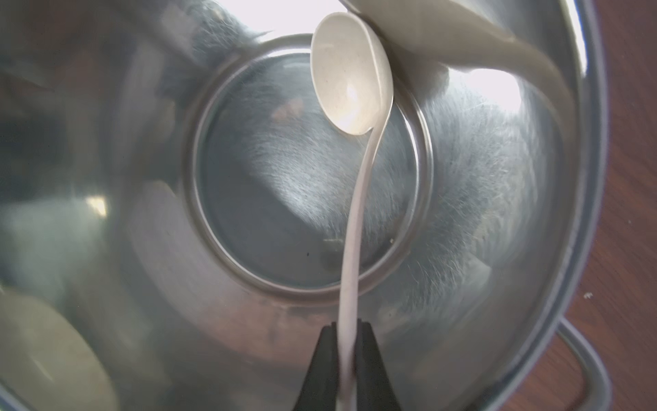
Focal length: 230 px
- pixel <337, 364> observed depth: 74 mm
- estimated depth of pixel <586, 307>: 267 mm
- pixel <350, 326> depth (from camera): 83 mm
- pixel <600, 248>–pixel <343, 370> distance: 350 mm
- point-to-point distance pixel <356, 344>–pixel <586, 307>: 348 mm
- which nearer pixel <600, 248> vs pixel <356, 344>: Pixel <356, 344>
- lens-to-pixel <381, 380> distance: 64 mm
